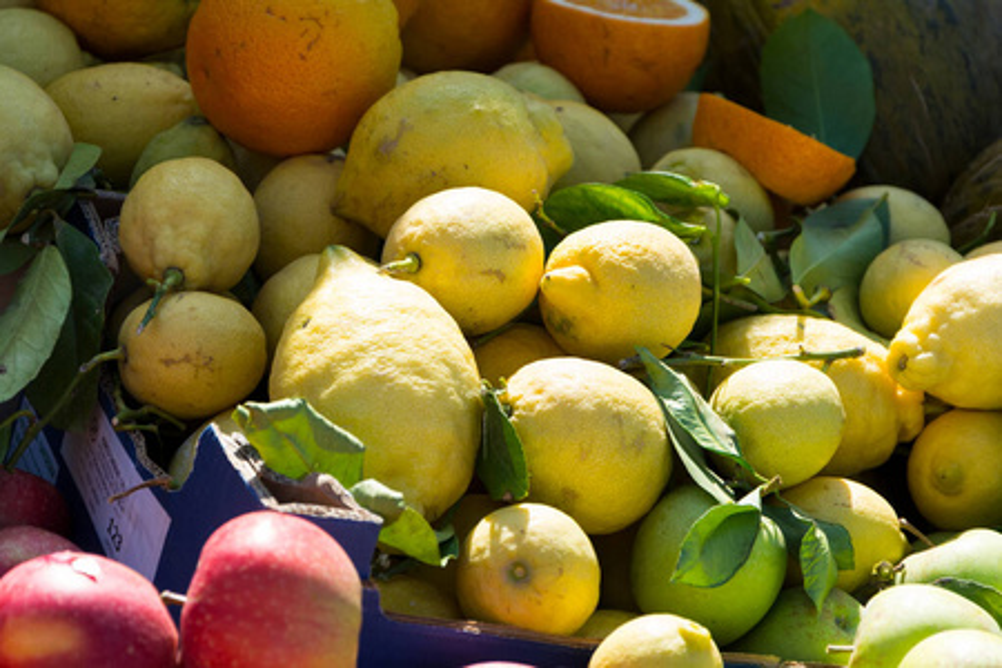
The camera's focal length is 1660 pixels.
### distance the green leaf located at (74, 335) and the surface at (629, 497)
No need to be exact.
25 centimeters.

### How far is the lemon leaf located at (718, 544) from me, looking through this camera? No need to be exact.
63 centimeters.

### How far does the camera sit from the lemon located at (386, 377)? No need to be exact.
62 centimeters.

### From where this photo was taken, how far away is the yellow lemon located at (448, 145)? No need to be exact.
74 centimeters.

